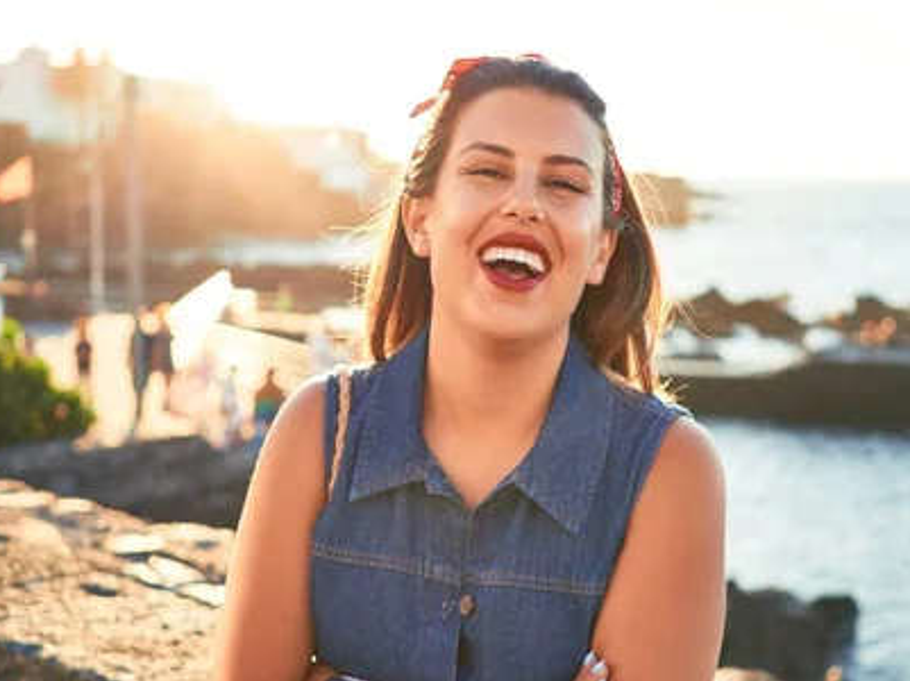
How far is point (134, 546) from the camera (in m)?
4.543
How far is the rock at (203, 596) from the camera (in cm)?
401.6
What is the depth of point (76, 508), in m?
5.135
